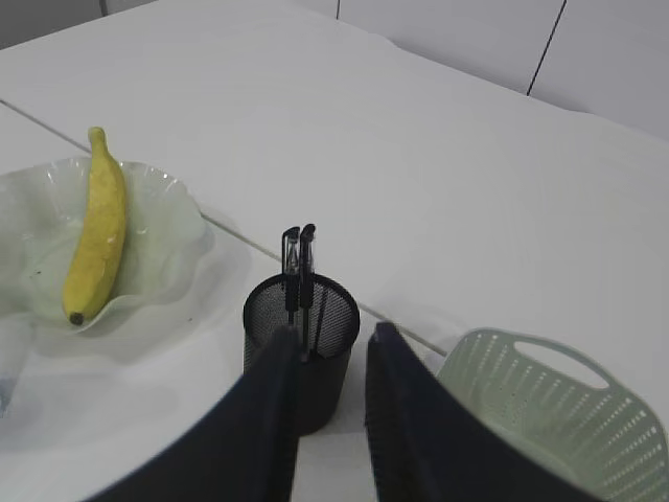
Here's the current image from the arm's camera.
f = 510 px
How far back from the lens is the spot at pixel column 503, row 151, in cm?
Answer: 75.3 centimeters
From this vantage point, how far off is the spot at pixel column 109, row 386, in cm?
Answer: 41.6 centimeters
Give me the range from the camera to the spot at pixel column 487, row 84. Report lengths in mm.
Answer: 912 millimeters
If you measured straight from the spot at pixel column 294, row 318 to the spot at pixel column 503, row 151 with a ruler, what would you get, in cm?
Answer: 48.7 centimeters
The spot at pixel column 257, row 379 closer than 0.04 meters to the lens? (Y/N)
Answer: N
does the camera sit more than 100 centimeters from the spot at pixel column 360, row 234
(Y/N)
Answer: N
